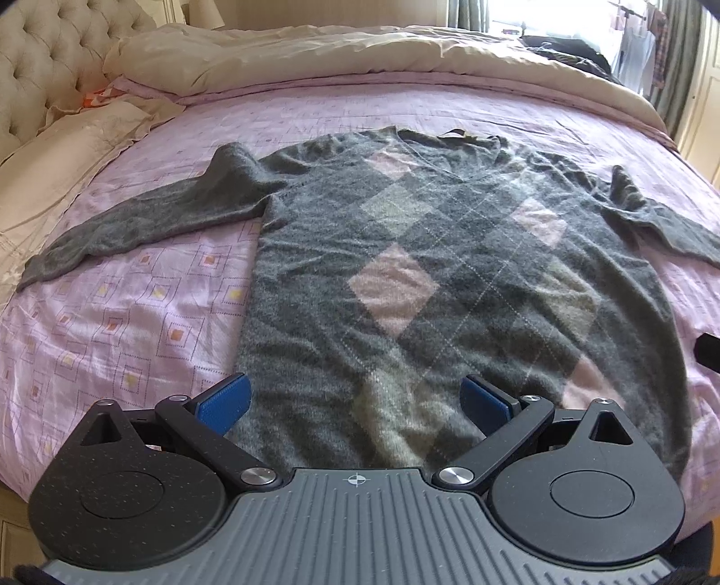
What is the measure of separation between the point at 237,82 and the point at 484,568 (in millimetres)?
906

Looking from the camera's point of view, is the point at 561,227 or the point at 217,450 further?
the point at 561,227

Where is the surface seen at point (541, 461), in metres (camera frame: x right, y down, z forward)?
(0.042, 0.036, 0.060)

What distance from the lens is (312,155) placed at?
394 mm

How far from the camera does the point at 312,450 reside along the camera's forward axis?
18.4cm

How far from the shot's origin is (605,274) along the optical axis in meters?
0.248

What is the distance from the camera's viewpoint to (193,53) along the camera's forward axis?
2.159ft

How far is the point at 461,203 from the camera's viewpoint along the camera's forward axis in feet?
1.037

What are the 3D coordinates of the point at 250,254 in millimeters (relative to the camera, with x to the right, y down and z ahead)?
(-94, -41, 286)

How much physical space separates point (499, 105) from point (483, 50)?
23.3 cm

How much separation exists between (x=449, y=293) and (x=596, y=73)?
1.153 meters

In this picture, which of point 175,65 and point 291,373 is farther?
point 175,65

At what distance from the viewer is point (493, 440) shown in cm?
7.3

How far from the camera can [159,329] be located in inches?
9.26

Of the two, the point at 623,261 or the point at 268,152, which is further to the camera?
the point at 268,152

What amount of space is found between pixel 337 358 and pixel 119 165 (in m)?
0.593

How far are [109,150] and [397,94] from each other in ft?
2.096

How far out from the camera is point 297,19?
1.686m

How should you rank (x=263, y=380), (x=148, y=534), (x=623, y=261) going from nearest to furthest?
(x=148, y=534), (x=263, y=380), (x=623, y=261)

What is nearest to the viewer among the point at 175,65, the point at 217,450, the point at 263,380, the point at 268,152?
the point at 217,450

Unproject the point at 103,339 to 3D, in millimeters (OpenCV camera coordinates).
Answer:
(-222, 35, 231)

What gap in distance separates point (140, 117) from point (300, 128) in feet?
1.611

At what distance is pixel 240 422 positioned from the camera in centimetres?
19.1
